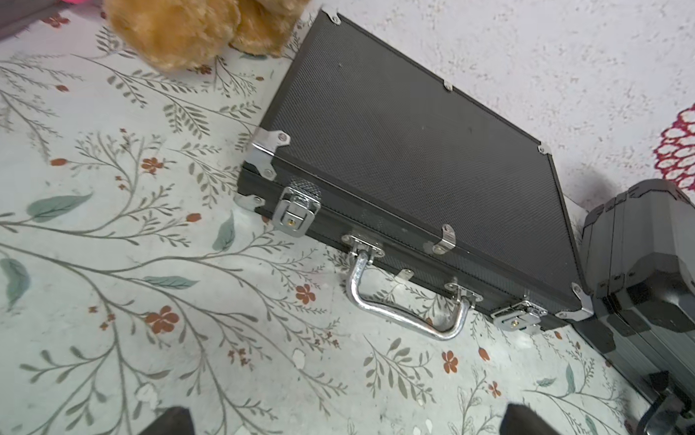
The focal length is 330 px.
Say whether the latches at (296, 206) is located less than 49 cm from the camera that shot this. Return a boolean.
True

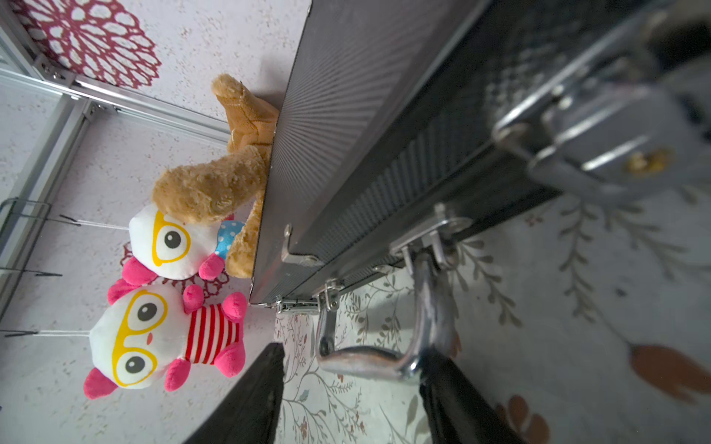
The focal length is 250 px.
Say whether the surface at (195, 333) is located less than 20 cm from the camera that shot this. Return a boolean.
False

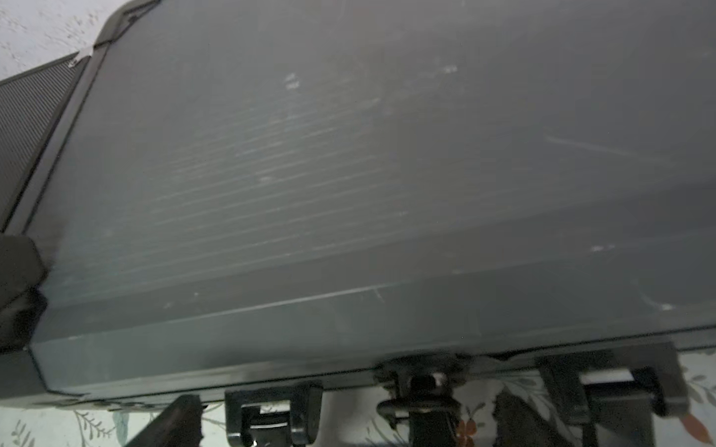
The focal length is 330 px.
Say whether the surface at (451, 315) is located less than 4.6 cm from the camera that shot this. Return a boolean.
False

